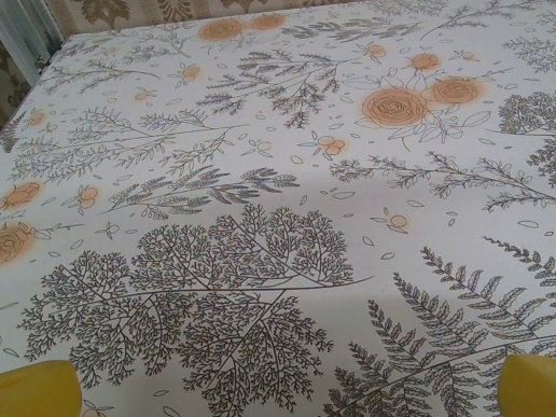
is the spot at pixel <422, 208> further away than 30 centimeters from cam
(Y/N) N
Distance from the spot at pixel <391, 146> to the spot at pixel <489, 0>? Answer in cm. 19.7 centimeters
From the camera's point of view, which is nearer: the spot at pixel <519, 324> or the spot at pixel <94, 31>? The spot at pixel <519, 324>
What is the depth value of the spot at pixel <489, 0>? Answer in cm. 34.1 centimeters
Is the spot at pixel <547, 3> in excess of 70 centimeters from the lens? (Y/N) N
If I drew a straight line from the spot at pixel <547, 3> to the spot at pixel <94, 31>, how long would it be? Answer in cm. 42.1 centimeters
depth from camera for the spot at pixel <349, 370>
Answer in cm. 16.1 centimeters
